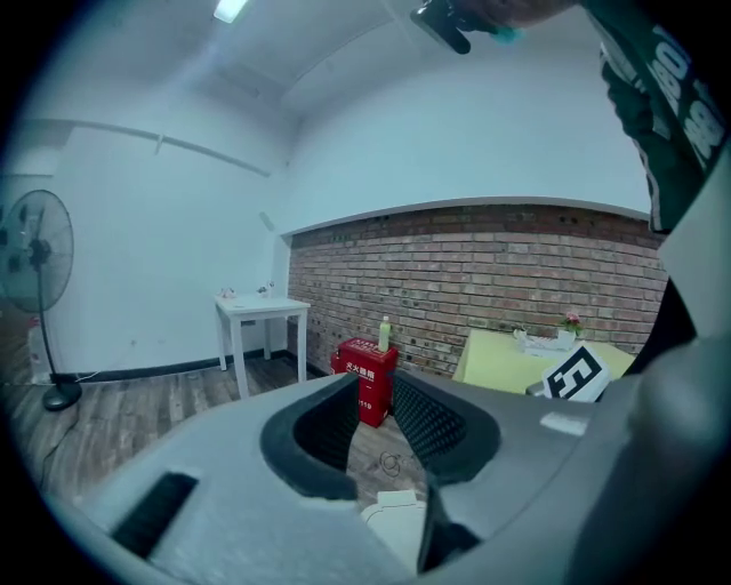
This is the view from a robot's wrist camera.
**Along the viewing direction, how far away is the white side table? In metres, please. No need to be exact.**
0.97

